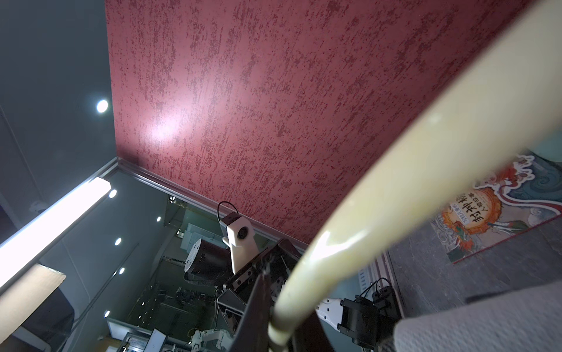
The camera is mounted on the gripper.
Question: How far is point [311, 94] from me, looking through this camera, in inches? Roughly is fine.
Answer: 19 inches.

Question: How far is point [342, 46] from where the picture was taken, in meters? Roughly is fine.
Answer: Around 0.43 meters.

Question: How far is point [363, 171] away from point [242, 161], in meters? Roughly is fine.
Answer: Around 0.38 meters, point to point.

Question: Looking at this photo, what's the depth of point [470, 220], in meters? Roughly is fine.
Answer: Maybe 0.44 meters.

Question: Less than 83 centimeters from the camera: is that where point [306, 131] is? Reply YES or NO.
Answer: YES

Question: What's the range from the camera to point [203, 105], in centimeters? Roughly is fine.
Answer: Approximately 56 centimeters.

